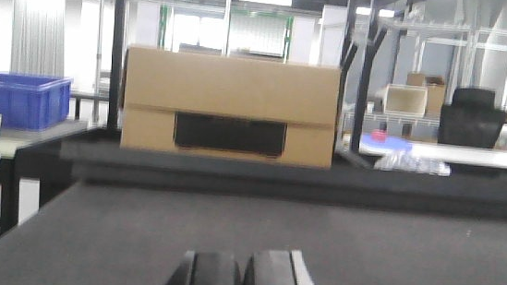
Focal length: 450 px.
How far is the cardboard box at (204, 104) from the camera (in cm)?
92.1
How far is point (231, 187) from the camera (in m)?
0.954
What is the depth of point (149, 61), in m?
0.911
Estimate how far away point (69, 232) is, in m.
0.676
